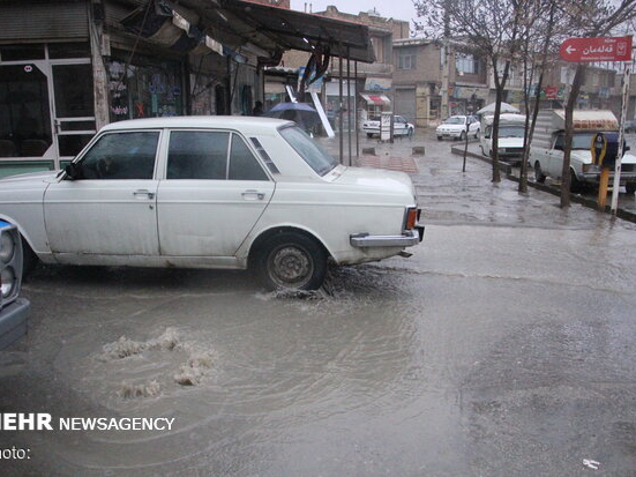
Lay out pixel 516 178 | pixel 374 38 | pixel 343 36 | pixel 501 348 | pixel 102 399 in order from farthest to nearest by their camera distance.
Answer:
pixel 374 38
pixel 516 178
pixel 343 36
pixel 501 348
pixel 102 399

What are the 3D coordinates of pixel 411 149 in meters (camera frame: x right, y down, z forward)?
(4.75, -4.51, 30.53)

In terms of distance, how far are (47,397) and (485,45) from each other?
1481 centimetres

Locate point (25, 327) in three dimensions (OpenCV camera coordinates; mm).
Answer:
(-1748, 532, 3593)

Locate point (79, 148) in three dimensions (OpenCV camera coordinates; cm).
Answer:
(-402, -151, 1009)

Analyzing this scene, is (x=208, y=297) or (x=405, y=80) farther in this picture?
(x=405, y=80)

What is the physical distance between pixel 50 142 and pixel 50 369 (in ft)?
22.6

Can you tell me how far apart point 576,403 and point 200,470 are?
94.2 inches

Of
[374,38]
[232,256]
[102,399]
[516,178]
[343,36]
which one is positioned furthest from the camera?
[374,38]

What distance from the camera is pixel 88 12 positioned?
30.2 feet

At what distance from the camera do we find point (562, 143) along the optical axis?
16.2m

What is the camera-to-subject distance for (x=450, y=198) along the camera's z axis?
44.8ft

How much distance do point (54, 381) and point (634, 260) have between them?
6911 millimetres

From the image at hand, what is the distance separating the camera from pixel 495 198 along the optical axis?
1389 centimetres

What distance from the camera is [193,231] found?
5.57m

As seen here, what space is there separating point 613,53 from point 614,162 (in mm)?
2178

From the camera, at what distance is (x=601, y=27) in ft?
40.0

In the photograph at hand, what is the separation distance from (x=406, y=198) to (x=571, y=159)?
37.2ft

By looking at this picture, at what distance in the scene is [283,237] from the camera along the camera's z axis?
556 cm

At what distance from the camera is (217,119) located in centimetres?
581

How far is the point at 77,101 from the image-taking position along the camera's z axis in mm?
9887

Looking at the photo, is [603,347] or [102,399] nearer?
[102,399]

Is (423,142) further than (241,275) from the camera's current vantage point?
Yes
